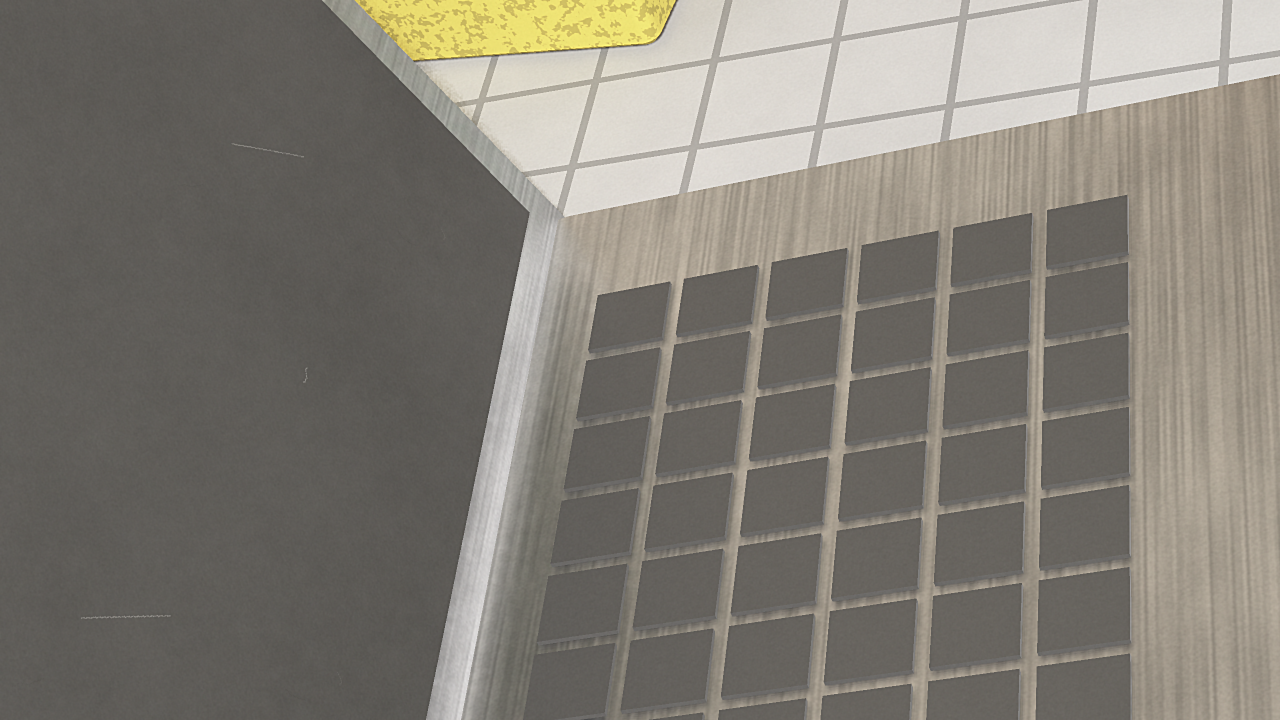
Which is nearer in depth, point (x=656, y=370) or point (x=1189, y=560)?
Point (x=1189, y=560).
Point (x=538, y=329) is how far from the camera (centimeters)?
60.2 cm.
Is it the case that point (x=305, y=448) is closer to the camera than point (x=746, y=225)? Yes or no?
Yes.
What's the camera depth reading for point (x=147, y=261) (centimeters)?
50.6 cm.
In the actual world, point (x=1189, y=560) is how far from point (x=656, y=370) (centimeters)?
12.6 cm.
